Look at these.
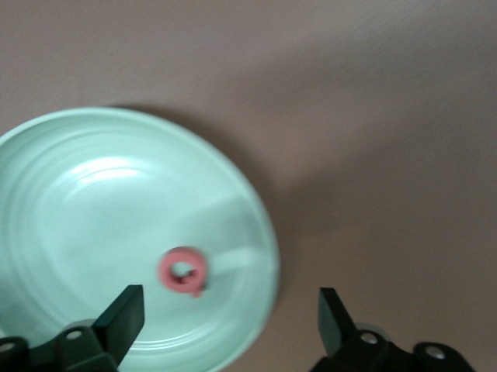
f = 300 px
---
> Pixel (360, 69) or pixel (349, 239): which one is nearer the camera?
That's pixel (360, 69).
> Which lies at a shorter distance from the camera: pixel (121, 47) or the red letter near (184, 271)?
It's pixel (121, 47).
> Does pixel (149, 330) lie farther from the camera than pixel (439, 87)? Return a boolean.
True
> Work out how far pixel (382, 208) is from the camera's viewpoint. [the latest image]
Roughly 204 mm.
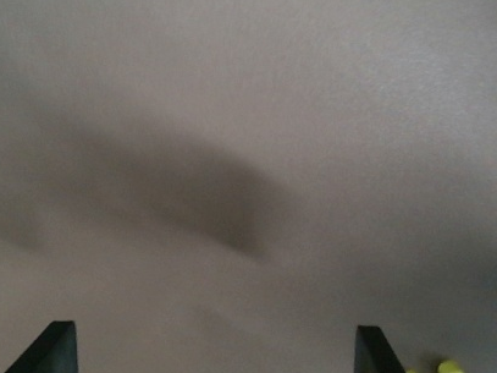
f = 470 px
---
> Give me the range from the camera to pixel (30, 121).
Approximately 190 mm.
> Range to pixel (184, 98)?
It's about 190 mm away.
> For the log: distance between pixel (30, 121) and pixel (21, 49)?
roughly 29 mm
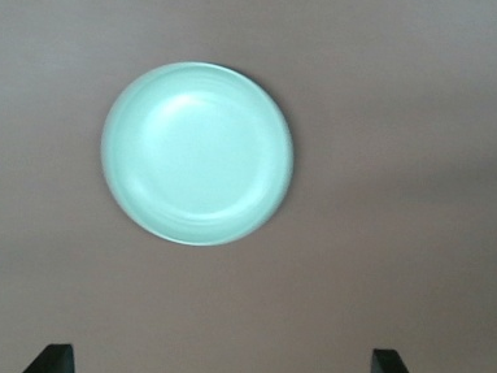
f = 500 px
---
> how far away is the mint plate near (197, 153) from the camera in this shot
Approximately 564 mm.
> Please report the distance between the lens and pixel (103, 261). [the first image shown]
Pixel (103, 261) sits about 211 mm away.
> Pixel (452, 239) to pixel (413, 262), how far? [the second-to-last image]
Just about 20 mm.
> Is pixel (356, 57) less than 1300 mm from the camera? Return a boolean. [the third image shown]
True
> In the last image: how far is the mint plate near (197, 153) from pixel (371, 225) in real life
Straight line: 216 mm.
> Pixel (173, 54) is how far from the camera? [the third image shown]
Around 543 mm.
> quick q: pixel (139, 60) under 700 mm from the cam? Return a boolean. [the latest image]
True
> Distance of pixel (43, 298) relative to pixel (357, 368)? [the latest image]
Roughly 397 mm in a straight line.
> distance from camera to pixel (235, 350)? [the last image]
Roughly 624 mm.
